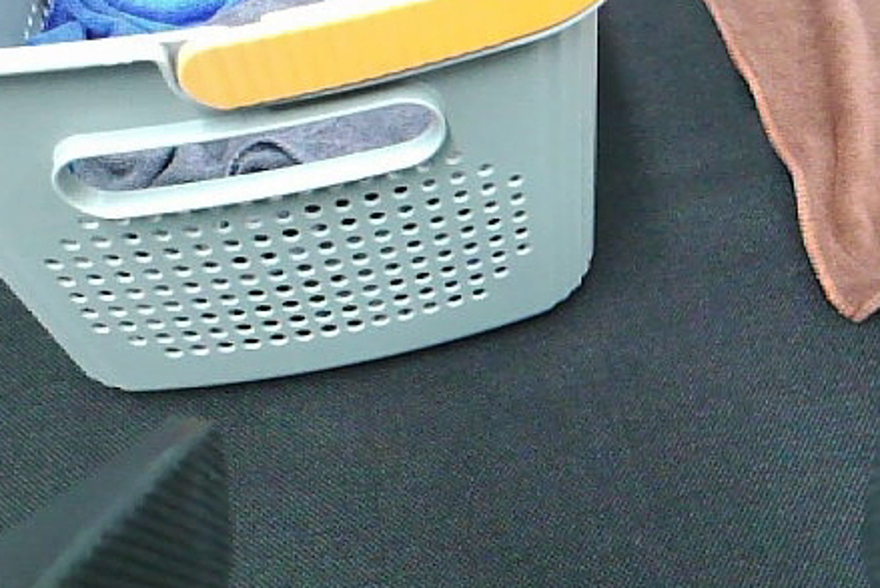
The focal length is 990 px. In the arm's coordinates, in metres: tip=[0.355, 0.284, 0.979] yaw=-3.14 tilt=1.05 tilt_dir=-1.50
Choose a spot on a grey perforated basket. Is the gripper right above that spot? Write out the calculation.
Grey perforated basket: at (311, 171)
Where the gripper would land: below the picture
Gap right in the picture ≈ -0.090 m
Gap up in the picture ≈ 0.171 m
Picture right, in the arm's axes = (cos(yaw), sin(yaw)) = (cos(-3.14), sin(-3.14)) = (-1.000, -0.002)
Picture up, in the arm's axes = (-sin(yaw), cos(yaw)) = (0.002, -1.000)
Move = gap right × picture right + gap up × picture up = -0.090 × (-1.000, -0.002) + 0.171 × (0.002, -1.000) = (0.090, -0.171) m
Target = tip + move = (0.355, 0.284) + (0.090, -0.171) = (0.445, 0.113) m
Length of the move = √(0.090² + (-0.171)²) = 0.193 m
Lined up (within 0.02 m)? 0.193 ≥ 0.02, so no
